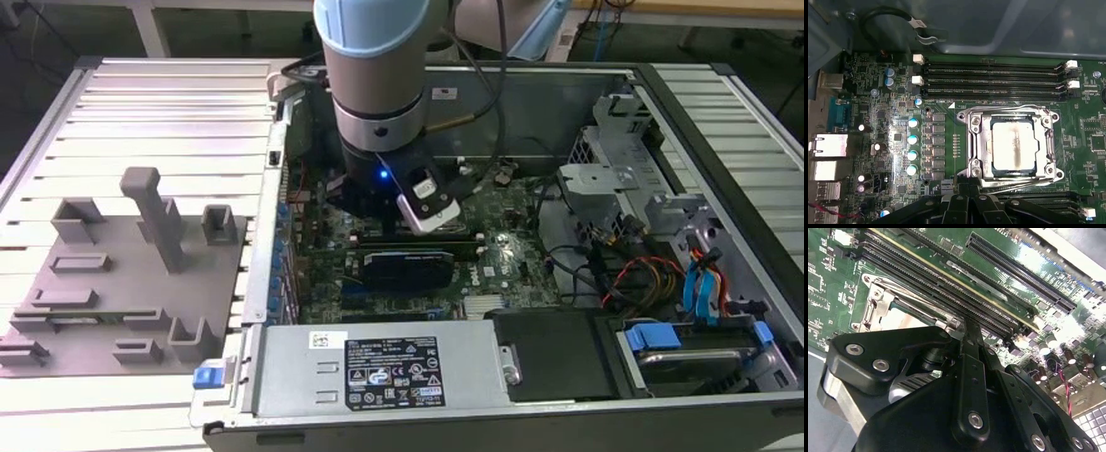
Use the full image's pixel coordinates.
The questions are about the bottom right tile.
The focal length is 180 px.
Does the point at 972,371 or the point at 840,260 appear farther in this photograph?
the point at 840,260

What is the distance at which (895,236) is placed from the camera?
4.27 inches

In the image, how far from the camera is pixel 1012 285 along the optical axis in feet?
0.46

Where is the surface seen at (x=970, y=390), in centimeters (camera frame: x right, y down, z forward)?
(0.6, 2.1, 7.5)

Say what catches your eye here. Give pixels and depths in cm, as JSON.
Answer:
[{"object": "cpu", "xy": [898, 320], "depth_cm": 16.5}]

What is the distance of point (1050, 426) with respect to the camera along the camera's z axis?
0.09 meters

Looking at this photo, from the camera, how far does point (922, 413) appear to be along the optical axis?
6.4 centimetres

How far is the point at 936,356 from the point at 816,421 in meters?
0.15

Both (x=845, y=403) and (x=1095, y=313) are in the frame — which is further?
(x=1095, y=313)

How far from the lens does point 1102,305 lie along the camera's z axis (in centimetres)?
13.9

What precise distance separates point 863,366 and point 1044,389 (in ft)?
0.57

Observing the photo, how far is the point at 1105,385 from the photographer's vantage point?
5.84 inches

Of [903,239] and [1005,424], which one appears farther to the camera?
[903,239]

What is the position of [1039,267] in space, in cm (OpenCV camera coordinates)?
(6.0, -5.1, 13.0)

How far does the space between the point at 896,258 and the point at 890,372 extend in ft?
0.33

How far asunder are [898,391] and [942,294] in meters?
0.14

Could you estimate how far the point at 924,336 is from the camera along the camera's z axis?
0.338ft

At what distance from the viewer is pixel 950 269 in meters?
0.12
